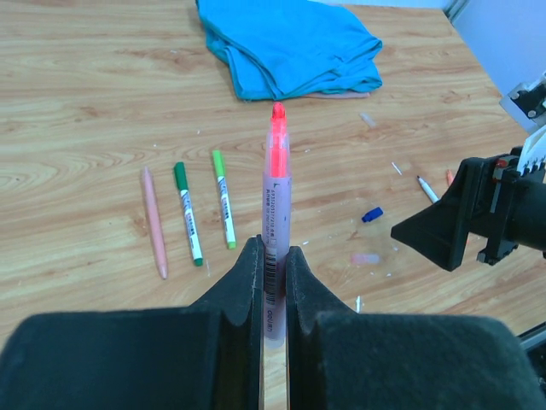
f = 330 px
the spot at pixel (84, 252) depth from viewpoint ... 0.370 metres
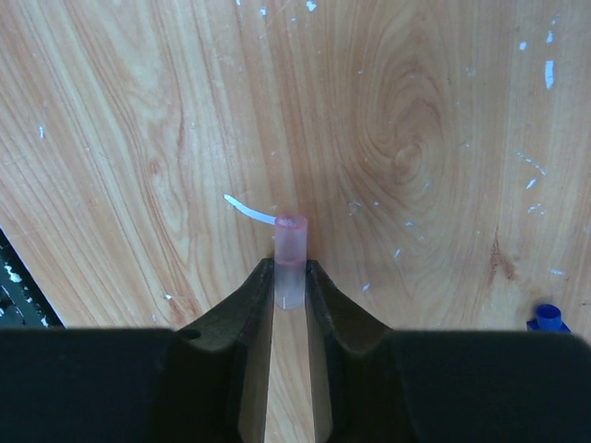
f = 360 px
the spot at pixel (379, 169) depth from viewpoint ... 0.130 metres
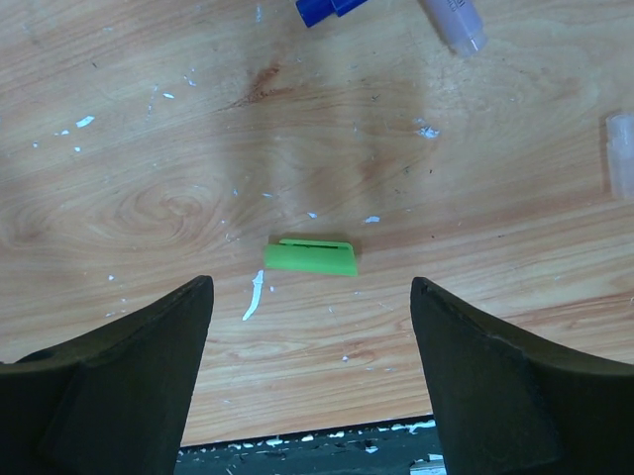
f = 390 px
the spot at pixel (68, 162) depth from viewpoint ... 0.164 metres
